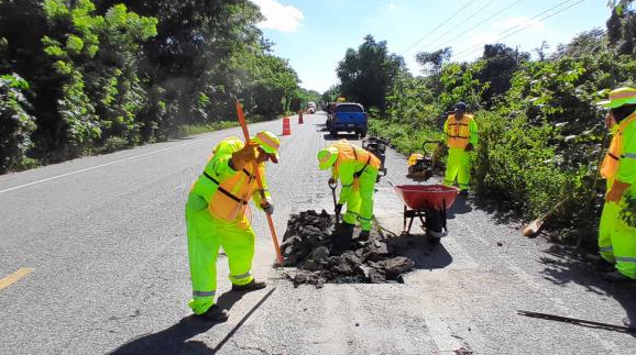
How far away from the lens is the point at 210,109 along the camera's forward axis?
3379 centimetres

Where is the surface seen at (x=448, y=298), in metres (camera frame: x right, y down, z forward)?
(1.17, 1.08, 3.88)

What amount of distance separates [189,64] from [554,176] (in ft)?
79.4

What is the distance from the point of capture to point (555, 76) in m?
7.63

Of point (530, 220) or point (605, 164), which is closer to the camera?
point (605, 164)

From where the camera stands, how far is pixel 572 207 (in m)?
5.75

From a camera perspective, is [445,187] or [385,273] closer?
[385,273]

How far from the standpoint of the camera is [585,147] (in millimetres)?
6517

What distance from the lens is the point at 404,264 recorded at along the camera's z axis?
14.8 feet

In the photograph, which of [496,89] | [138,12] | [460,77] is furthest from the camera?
[496,89]

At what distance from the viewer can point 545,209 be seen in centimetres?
616

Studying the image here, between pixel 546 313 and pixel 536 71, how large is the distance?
633cm

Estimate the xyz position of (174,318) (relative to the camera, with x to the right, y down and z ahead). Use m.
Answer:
(-1.16, 1.14, 3.50)

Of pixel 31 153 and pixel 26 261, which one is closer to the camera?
pixel 26 261

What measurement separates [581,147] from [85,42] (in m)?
16.2

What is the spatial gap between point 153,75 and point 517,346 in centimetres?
2470

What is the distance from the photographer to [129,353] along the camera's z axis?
9.83ft

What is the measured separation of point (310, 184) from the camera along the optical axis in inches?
358

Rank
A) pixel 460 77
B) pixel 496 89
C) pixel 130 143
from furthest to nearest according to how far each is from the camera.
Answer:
pixel 496 89, pixel 130 143, pixel 460 77

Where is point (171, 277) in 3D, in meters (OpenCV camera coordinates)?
(-1.46, 1.00, 4.31)

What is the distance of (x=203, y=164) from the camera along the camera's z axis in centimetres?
1195

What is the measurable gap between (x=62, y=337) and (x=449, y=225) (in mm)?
4963

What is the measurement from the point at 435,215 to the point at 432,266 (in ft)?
2.55
